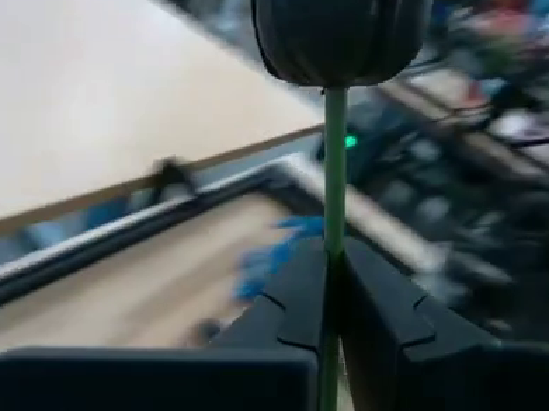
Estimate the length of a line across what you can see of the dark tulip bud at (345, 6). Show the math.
True size: about 3.6 cm
Edge pixels: (252, 6), (430, 6)
Apparent size = 430 - 252 = 178 px
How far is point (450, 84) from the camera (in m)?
2.011
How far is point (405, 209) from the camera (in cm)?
245.3
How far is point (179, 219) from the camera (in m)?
0.595
